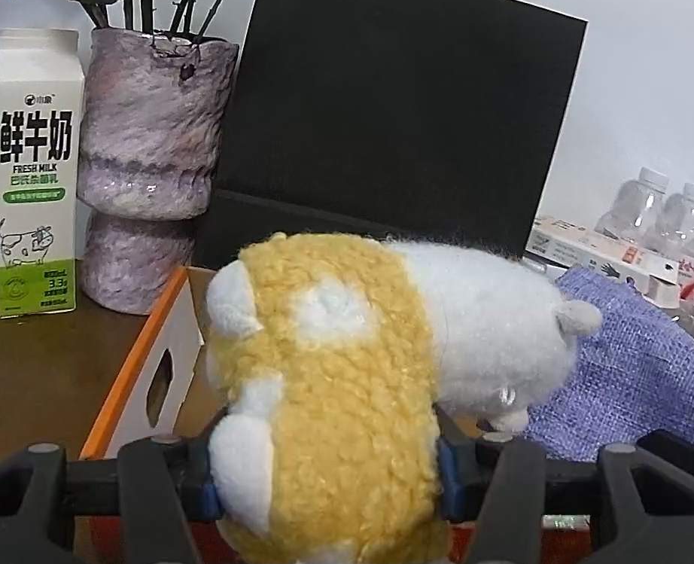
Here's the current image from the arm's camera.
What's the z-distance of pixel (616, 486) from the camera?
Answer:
0.083 m.
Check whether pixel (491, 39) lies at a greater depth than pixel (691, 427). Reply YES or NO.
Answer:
YES.
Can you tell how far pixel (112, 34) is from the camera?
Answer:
0.373 m.
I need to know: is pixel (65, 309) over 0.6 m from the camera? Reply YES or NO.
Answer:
NO.
